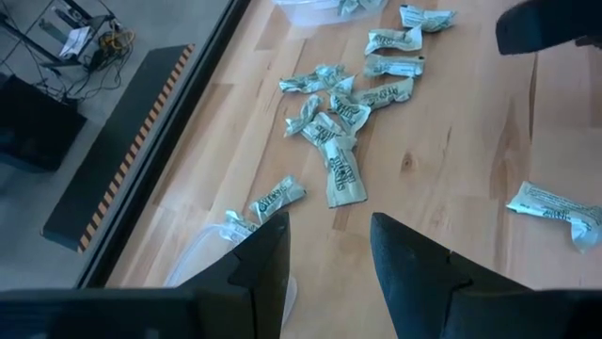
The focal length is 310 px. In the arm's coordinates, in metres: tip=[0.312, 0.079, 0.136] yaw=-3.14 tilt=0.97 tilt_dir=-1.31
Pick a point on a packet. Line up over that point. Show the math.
Packet: pixel (287, 192)
Spot straight below the gripper: (385, 295)
Error right in the image ≈ -0.071 m
Error up in the image ≈ 0.087 m
Image right, in the arm's axes = (cos(yaw), sin(yaw)) = (cos(-3.14), sin(-3.14)) = (-1.000, -0.002)
Image up, in the arm's axes = (-sin(yaw), cos(yaw)) = (0.002, -1.000)
Move = error right · image right + error up · image up = -0.071 · (-1.000, -0.002) + 0.087 · (0.002, -1.000) = (0.071, -0.087) m
Goal = tip + move = (0.312, 0.079) + (0.071, -0.087) = (0.383, -0.008) m
Distance to move = √(0.071² + (-0.087)²) = 0.112 m
Lined up already (within 0.02 m)? 0.112 ≥ 0.02, so no
